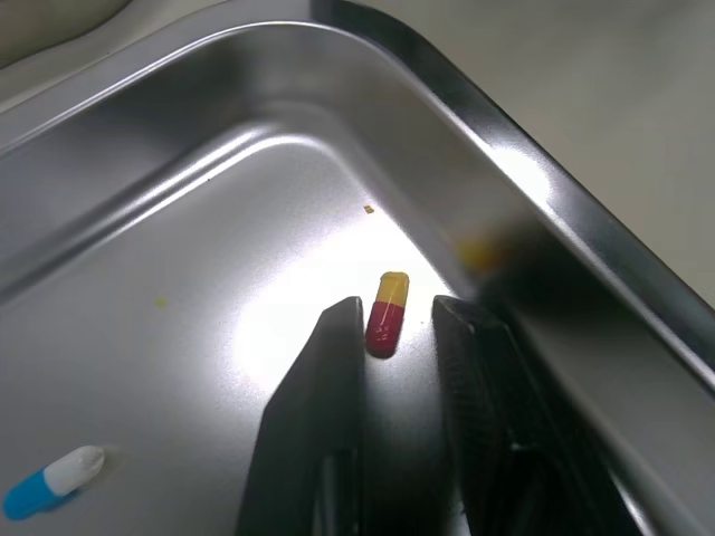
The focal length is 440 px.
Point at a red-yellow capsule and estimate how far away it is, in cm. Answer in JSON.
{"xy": [388, 312], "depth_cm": 9.7}
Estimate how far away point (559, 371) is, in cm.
9.2
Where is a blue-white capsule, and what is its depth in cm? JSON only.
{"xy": [50, 482], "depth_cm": 8.9}
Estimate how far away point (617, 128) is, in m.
0.11
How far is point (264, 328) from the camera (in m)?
0.10
